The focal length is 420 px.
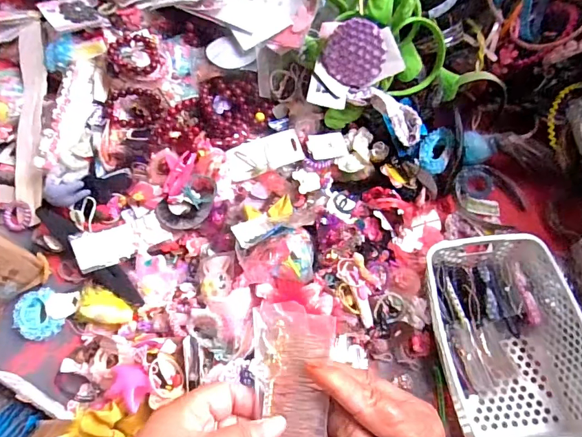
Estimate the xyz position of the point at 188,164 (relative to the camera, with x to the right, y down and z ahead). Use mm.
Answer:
(-170, -89, 698)

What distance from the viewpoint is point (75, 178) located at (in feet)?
2.276

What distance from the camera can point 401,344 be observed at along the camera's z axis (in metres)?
0.663

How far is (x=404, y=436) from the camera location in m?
0.244

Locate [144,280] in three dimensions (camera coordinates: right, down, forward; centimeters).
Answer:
(-23.5, 10.0, 67.5)

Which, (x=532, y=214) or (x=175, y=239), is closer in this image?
(x=175, y=239)

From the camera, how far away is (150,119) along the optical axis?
0.716m

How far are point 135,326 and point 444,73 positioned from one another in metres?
0.663

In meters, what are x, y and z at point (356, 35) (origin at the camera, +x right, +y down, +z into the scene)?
(0.103, -0.286, 0.657)

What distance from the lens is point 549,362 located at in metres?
0.645

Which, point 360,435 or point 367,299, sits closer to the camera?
point 360,435

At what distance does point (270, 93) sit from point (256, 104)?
3.5 cm

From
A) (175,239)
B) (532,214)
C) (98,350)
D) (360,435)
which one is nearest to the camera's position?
(360,435)

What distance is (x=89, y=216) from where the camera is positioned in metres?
0.700

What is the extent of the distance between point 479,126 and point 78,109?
77.2 centimetres

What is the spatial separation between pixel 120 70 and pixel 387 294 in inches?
22.97

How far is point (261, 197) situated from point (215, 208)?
0.256 feet

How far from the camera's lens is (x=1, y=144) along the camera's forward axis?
0.785m

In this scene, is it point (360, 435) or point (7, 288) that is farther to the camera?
point (7, 288)

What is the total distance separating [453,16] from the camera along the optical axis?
827 millimetres

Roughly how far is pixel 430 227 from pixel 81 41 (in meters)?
0.718

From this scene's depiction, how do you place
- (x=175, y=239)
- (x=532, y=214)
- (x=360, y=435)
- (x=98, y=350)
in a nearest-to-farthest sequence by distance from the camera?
(x=360, y=435)
(x=98, y=350)
(x=175, y=239)
(x=532, y=214)

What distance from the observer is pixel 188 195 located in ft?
2.316
